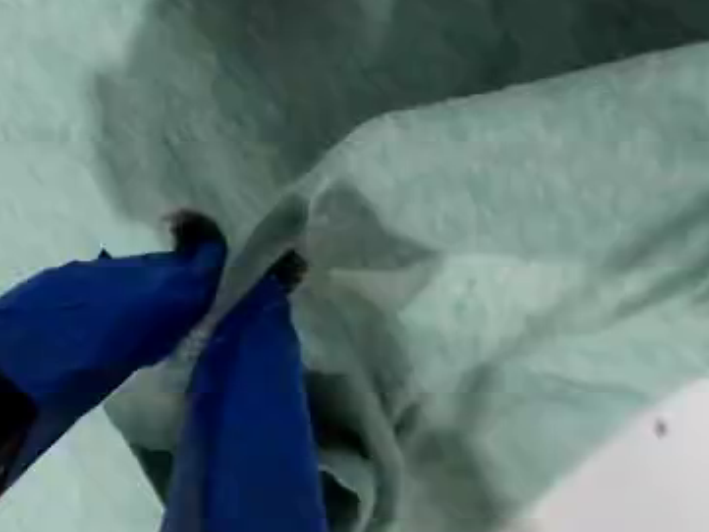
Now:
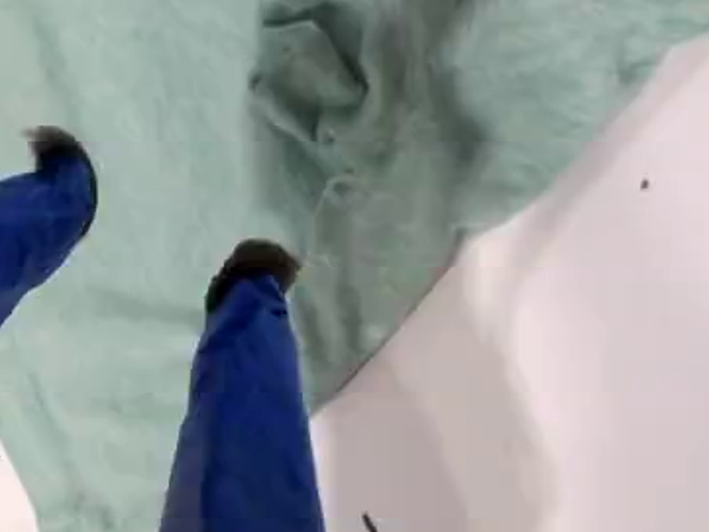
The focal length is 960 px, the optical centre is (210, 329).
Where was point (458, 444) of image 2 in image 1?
out of view
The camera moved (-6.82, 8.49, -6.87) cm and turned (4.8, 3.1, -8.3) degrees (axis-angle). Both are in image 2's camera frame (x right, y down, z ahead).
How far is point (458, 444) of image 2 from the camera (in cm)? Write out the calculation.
In image 1: out of view, so can't triangulate
Estimated depth: about 31.8 cm
